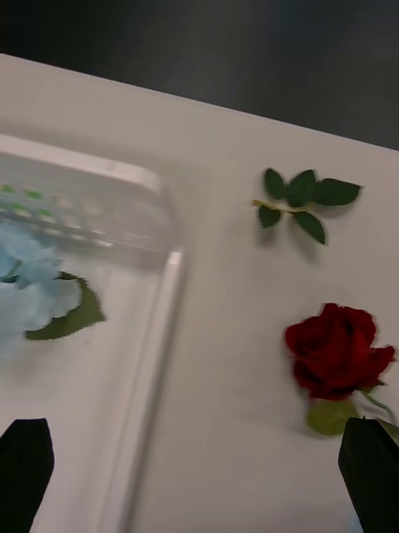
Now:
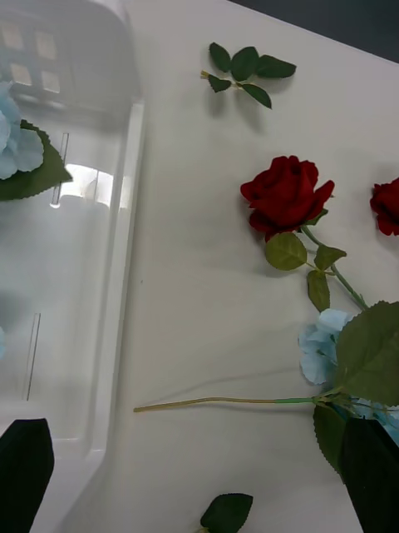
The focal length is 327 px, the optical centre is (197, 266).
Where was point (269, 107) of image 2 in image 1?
[324, 243]
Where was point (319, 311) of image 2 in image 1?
hidden
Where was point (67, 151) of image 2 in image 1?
[105, 291]
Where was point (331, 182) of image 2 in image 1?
[390, 348]
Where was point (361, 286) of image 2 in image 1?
out of view
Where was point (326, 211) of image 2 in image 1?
[382, 384]
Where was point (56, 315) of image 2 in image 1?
[70, 467]
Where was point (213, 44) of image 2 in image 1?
[268, 170]
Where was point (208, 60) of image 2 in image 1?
[261, 186]
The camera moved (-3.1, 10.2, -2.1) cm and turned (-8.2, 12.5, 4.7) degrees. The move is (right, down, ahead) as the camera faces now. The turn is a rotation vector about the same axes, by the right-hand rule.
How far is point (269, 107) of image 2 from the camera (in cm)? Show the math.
In image 1: (324, 243)
Lens distortion: small
Corrected for the turn = (324, 243) rotated by (8.2, -12.5, -4.7) degrees = (245, 191)
Disparity in y = 191 − 107 = 84 px
Pixels from centre = 191 − 266 = -75 px
Depth = (focal length × move down − pixels from centre × move ahead) / disparity = (327 × 10.2 − (-75) × (-2.1)) / 84 = (3335.4 − 157.5) / 84 = 3177.9 / 84 = 37.8 cm
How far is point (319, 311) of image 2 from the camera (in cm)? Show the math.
In image 1: hidden, so can't triangulate
Depth by eye ≈ 38.9 cm
